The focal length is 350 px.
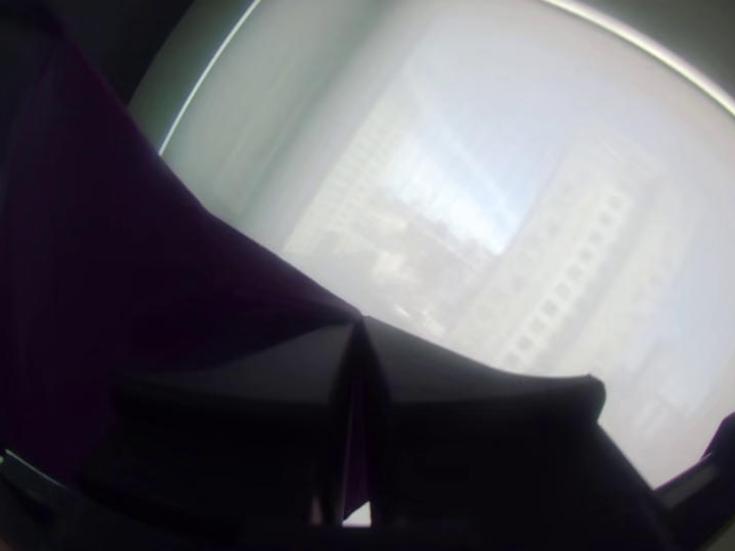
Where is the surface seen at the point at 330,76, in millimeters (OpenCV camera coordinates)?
(-98, -522, 813)

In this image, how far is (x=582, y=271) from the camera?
1.987 feet

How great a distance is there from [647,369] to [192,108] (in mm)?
1508

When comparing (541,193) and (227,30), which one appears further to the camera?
(227,30)

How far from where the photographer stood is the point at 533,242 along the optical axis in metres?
0.645

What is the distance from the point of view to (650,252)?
21.32 inches

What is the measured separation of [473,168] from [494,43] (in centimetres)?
33.0

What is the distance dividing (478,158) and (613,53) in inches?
17.66

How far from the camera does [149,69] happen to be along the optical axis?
117.1cm

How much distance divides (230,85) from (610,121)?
1091 mm

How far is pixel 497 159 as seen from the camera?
2.191 feet

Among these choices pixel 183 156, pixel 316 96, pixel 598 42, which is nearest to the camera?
pixel 598 42

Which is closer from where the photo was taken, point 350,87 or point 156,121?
point 350,87

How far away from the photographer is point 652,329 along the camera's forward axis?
536mm

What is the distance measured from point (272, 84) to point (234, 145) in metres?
0.214

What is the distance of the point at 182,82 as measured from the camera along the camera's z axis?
1.051 meters

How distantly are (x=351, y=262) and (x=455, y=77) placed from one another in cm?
49.6

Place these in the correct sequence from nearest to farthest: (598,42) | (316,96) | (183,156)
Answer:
1. (598,42)
2. (316,96)
3. (183,156)

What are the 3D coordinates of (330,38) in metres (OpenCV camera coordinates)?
(-0.103, -0.658, 0.813)

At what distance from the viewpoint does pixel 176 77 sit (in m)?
1.071

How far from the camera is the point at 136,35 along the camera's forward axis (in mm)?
1027

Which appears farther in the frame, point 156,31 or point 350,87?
point 156,31

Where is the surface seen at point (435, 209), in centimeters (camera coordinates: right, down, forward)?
(14.3, -13.7, 72.1)
